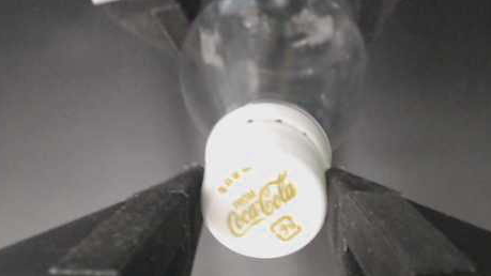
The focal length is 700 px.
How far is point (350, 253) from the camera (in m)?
0.136
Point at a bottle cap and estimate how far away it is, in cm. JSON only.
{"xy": [269, 152], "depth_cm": 15.3}
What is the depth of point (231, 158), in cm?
15.5
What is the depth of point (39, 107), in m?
0.370
